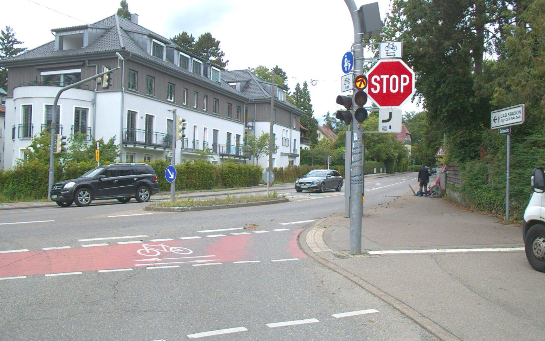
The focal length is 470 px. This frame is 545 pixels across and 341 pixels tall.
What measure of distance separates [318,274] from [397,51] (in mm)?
4323

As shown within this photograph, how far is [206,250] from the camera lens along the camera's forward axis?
910cm

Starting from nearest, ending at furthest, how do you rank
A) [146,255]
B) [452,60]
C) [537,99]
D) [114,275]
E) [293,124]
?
[114,275]
[146,255]
[537,99]
[452,60]
[293,124]

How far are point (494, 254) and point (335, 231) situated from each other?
4065mm

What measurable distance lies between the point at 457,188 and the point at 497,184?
19.6 ft

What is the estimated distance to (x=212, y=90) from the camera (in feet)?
154

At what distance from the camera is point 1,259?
786 centimetres

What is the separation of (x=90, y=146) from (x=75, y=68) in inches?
248

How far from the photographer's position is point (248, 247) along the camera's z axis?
951 cm

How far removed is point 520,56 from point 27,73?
37876mm

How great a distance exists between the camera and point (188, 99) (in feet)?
143

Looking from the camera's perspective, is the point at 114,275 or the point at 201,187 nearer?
the point at 114,275

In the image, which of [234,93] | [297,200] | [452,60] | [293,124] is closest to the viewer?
[452,60]

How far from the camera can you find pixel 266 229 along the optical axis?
41.1 feet

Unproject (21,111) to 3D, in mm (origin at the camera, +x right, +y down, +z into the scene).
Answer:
(-18473, -4168, 35008)

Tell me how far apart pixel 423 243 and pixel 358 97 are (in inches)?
138

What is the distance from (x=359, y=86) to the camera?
8.69m

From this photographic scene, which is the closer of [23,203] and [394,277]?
[394,277]

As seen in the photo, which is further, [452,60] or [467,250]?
[452,60]

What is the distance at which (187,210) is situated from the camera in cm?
1681

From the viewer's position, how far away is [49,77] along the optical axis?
38399 millimetres

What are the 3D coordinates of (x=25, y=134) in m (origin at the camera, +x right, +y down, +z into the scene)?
(-18.26, -2.57, 35.12)

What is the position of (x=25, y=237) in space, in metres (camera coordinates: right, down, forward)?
(-5.53, 1.43, 10.63)
